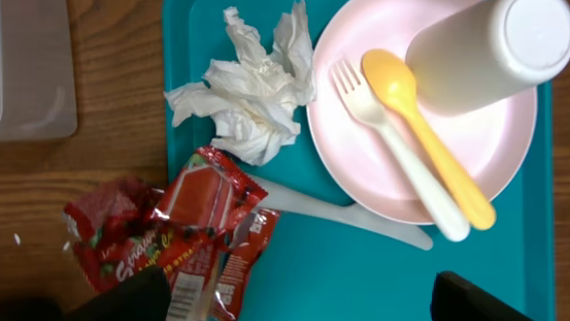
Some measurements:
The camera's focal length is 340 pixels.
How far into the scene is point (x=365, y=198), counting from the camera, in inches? Estimated at 9.5 in.
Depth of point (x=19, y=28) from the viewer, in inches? Somewhere near 9.3 in.
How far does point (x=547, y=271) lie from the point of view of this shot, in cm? Depth: 26.7 cm.
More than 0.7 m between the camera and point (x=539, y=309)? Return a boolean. false
